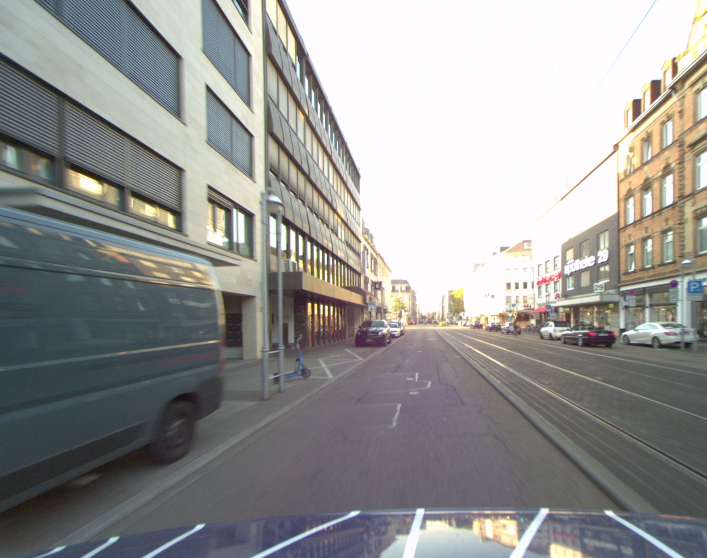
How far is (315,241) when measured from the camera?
914 inches

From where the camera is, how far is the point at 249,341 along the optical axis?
1554 centimetres

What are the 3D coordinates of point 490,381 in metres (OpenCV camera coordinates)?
(3.49, 2.57, 8.49)

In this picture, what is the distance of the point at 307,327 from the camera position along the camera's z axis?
21.6m

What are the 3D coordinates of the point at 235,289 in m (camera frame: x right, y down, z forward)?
(-3.99, 0.48, 14.18)

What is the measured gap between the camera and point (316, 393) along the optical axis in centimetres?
887

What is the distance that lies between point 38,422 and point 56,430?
14 cm

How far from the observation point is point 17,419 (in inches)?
114

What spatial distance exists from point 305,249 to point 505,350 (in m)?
12.4

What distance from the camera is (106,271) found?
3.81 m

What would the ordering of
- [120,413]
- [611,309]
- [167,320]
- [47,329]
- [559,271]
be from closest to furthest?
[47,329] → [120,413] → [167,320] → [611,309] → [559,271]

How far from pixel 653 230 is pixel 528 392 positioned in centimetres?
2487

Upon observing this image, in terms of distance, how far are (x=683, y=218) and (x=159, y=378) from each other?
27.9m

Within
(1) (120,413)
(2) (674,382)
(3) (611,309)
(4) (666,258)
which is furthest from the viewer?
(3) (611,309)

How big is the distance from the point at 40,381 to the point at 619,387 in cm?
921

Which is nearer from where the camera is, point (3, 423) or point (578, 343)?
point (3, 423)

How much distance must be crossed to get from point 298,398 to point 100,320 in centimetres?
536

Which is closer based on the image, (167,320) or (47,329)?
(47,329)

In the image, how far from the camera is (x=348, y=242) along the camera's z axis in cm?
3396

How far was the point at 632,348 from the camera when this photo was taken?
17.7 metres

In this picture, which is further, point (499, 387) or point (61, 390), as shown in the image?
point (499, 387)

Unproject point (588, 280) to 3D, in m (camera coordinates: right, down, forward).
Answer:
(23.67, 0.04, 33.30)

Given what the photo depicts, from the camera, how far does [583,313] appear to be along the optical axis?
3826cm
